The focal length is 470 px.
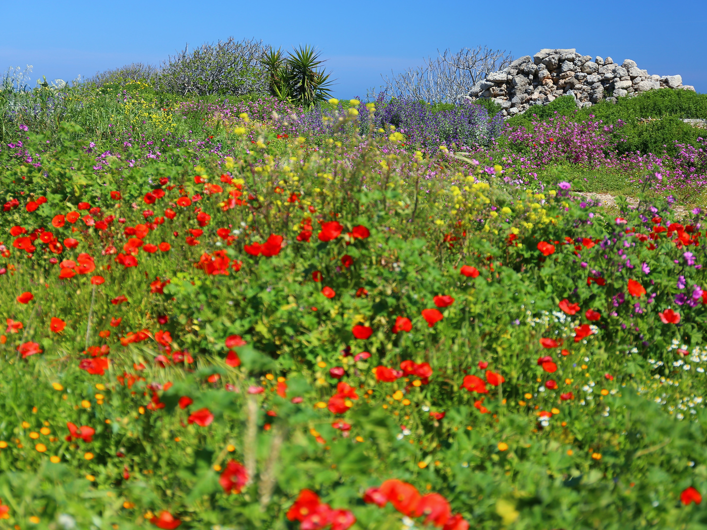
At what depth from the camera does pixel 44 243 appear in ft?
12.5

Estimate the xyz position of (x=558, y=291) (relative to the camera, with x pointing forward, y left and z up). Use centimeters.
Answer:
(335, -144, -18)

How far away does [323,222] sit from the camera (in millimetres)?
2710

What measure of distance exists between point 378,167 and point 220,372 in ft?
11.7

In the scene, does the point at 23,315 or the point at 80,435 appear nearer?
the point at 80,435

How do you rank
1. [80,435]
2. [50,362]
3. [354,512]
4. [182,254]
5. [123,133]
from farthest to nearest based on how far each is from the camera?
[123,133], [182,254], [50,362], [80,435], [354,512]

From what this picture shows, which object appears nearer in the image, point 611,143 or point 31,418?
point 31,418

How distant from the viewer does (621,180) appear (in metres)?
9.88

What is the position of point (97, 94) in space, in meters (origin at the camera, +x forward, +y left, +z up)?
(11.35, 6.20, 4.14)

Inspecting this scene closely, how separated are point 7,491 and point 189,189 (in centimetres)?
304

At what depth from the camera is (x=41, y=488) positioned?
5.23 feet

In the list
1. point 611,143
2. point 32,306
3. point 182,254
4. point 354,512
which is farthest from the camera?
point 611,143

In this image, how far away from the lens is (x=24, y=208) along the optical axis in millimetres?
4259

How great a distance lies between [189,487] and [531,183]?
8444 mm

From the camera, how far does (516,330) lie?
2773mm

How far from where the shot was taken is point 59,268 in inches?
139

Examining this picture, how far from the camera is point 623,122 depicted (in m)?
12.2

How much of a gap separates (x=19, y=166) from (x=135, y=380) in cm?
372

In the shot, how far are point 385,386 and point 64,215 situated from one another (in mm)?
3169

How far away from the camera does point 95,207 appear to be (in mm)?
3772

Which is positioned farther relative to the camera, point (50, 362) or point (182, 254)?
point (182, 254)

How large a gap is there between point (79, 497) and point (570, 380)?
91.9 inches

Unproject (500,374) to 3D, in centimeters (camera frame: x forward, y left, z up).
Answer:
(252, -78, -58)
